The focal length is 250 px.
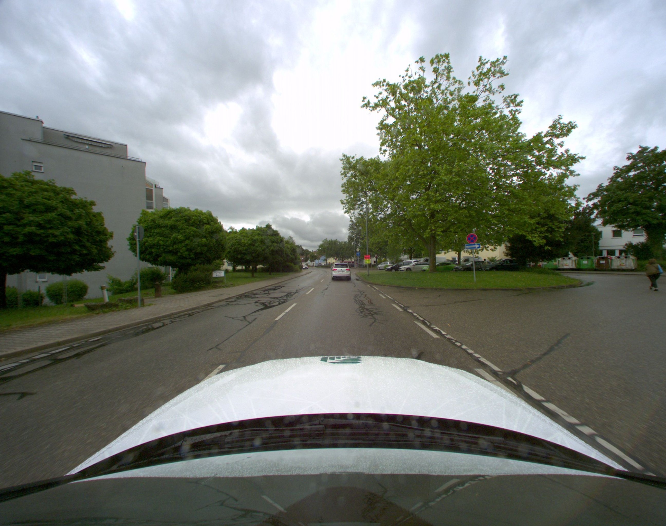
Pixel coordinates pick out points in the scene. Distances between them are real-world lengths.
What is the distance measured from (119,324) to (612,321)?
13.1 meters

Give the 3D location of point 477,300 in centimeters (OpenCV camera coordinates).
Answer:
(562, 155, 1004)

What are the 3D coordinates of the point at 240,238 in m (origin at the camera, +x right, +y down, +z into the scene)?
(-9.80, -2.31, 25.03)

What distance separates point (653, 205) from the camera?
2924 cm

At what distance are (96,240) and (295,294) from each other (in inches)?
348

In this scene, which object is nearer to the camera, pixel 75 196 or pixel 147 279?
pixel 75 196

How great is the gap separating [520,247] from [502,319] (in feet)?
58.3

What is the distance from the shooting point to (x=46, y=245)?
961 centimetres

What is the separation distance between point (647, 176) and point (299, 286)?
36.4 meters

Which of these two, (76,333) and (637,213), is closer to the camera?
(76,333)

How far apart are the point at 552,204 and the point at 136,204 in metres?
33.6

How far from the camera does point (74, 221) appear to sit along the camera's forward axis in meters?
9.27

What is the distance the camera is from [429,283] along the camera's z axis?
15.5 metres

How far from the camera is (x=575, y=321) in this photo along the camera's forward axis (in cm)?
632

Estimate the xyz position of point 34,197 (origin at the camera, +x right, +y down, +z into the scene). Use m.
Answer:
(-10.67, -2.22, 8.76)

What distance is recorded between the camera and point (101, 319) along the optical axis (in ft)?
25.4

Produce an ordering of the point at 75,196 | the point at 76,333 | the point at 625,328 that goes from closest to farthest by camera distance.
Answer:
the point at 625,328, the point at 76,333, the point at 75,196

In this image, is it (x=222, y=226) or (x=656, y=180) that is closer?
(x=222, y=226)

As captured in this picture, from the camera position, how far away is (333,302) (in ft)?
33.2

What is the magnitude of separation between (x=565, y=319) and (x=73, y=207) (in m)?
16.9

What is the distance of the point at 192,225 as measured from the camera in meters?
17.8

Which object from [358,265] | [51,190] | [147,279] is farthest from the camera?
[358,265]

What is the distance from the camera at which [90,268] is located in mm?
10810
